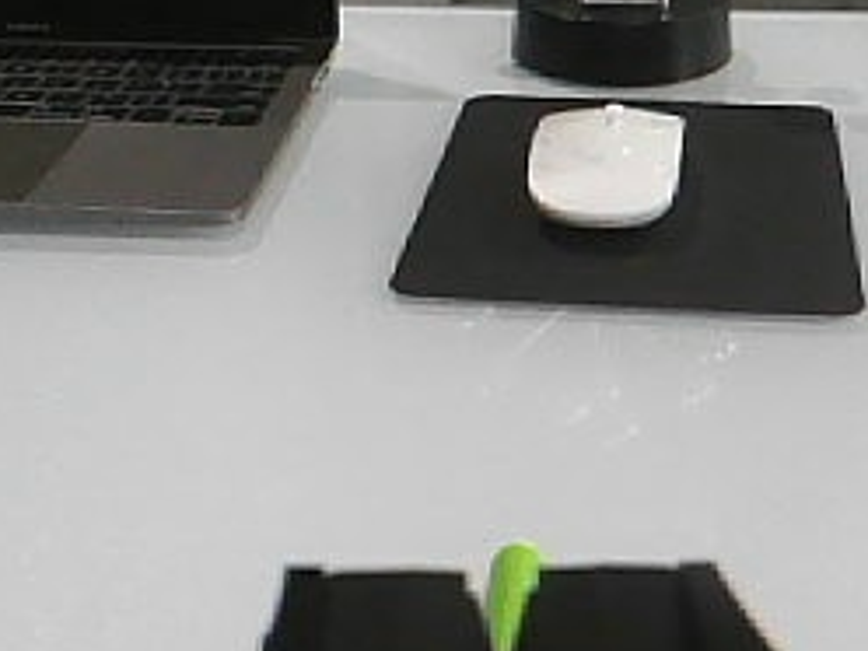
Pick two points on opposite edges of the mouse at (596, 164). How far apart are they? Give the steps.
Actual size ≈ 5.7 cm
Edge pixels: (530, 164), (680, 164)
Apparent size = 680 - 530 = 150 px
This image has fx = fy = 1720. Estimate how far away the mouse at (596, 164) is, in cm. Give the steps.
Depth = focal length × actual size / apparent size = 1720 × 5.7 / 150 = 65.4 cm
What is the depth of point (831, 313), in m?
0.583
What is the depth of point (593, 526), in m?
0.471
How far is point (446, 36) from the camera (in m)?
0.870
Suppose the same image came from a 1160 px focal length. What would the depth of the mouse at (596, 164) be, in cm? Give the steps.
Depth = focal length × actual size / apparent size = 1160 × 5.7 / 150 = 44.1 cm
